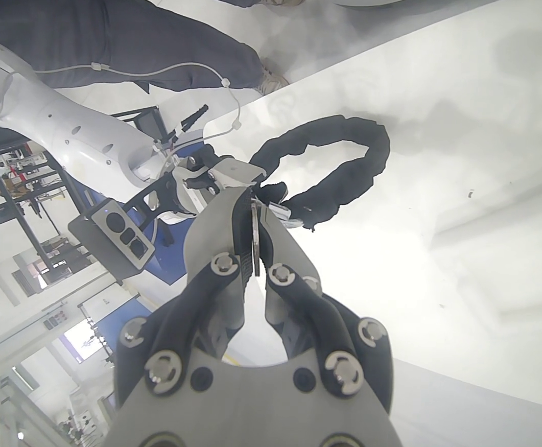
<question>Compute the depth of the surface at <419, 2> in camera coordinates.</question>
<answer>Seen from the camera, the surface at <419, 2> lies at a depth of 64 cm.</answer>
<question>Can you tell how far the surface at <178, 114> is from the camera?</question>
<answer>The camera is separated from the surface at <178, 114> by 160 cm.</answer>
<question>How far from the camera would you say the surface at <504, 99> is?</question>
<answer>The estimated depth of the surface at <504, 99> from the camera is 25 cm.</answer>
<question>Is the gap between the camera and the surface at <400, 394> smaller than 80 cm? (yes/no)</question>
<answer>no</answer>
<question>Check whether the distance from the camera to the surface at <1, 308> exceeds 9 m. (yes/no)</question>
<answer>no</answer>
